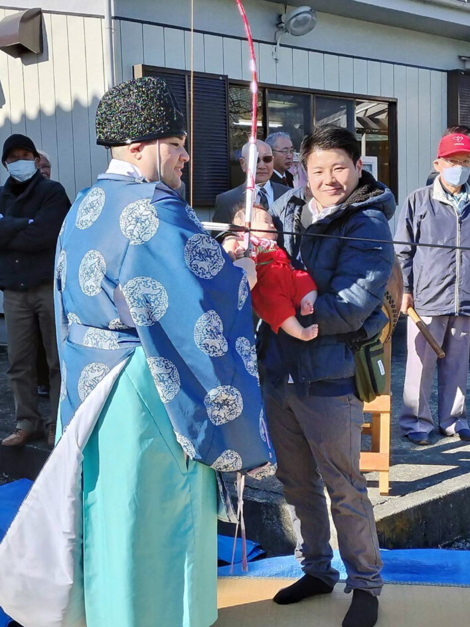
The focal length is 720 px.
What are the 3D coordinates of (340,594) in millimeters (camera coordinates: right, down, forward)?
(424, 1133, 2909)

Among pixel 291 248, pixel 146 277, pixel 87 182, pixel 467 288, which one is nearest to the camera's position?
pixel 146 277

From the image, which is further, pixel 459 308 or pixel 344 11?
pixel 344 11

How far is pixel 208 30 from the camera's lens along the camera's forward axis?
21.5 feet

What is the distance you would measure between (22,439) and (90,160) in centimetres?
280

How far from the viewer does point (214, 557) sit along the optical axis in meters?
2.42

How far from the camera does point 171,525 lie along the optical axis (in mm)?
2225

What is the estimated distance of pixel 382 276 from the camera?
2.58 metres

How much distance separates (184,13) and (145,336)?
505 cm

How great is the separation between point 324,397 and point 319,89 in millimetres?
5445

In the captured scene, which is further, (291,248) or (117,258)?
(291,248)

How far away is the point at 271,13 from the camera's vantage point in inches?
274

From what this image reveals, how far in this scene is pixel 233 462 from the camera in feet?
7.28

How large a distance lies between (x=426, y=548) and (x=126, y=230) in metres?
2.28

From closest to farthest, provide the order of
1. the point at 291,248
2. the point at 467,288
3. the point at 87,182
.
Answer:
the point at 291,248 → the point at 467,288 → the point at 87,182

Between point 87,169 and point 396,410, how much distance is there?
11.1ft

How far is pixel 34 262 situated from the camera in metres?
4.66

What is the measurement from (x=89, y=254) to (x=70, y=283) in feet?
0.43

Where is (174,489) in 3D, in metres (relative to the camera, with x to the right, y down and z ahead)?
(-0.18, 0.54, 2.23)

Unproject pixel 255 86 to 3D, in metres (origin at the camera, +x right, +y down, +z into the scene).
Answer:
(0.08, -0.82, 2.62)

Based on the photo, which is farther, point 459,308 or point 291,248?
point 459,308

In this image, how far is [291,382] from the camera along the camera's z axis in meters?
2.66

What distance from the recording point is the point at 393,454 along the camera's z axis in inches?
175
